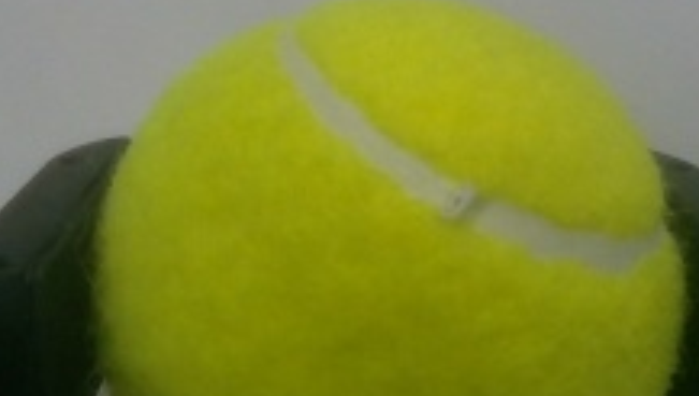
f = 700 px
Query: What distance separates the surface at 497,333 from the surface at 236,191, in millimeters?
Result: 26 mm.
Query: The surface at 1,249 from the surface at 491,78, distance, in millimeters?
Result: 51 mm.
Query: How far is the surface at 500,333 from where the picture was taken, in millimeters?
Result: 63 mm.
Query: Is distance camera to the surface at 362,114 smaller than 30 mm? True or false?
Result: False.
